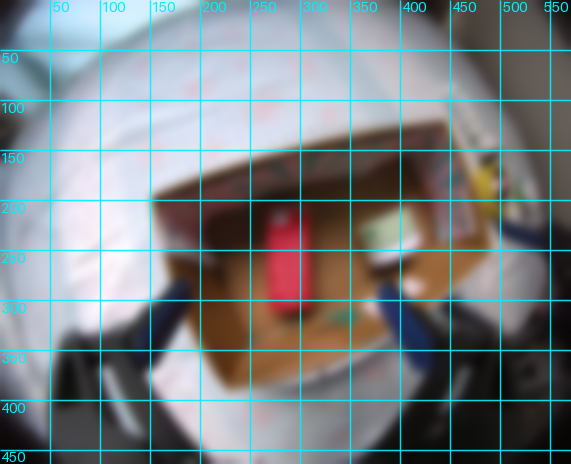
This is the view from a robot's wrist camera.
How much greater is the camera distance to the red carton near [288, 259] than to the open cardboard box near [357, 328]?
1.4 inches

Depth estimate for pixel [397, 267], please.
9.9 inches

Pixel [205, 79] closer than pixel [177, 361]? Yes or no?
no

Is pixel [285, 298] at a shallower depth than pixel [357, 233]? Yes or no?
yes

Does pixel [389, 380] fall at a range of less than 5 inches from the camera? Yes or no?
no

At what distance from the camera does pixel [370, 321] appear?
6.8 inches

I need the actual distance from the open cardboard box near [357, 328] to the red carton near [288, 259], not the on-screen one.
3.6 inches

